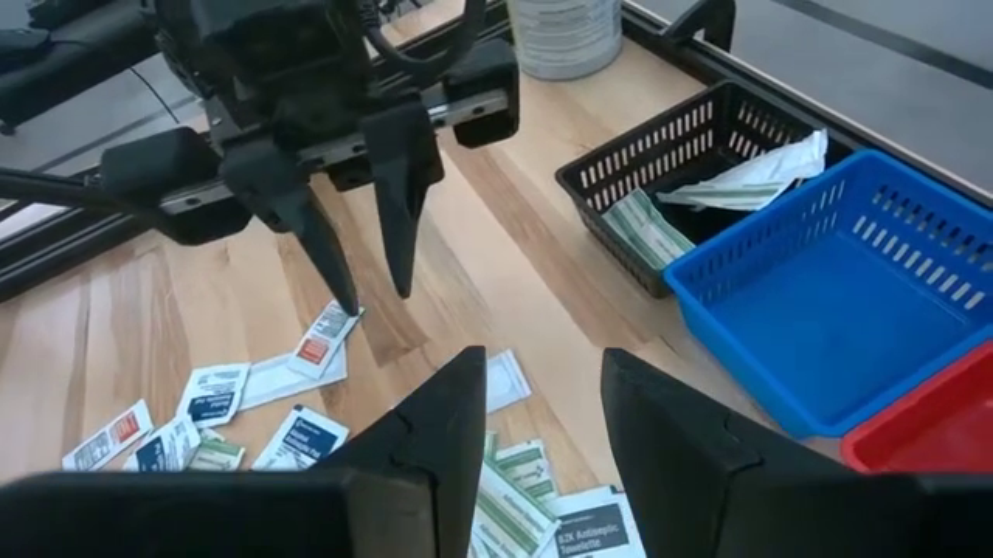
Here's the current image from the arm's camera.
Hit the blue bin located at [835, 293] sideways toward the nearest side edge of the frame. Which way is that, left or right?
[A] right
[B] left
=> A
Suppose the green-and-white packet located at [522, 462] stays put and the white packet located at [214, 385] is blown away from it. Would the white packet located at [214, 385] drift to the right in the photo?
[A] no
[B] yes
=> A
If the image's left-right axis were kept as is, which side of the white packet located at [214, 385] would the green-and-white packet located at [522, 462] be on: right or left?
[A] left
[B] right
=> B
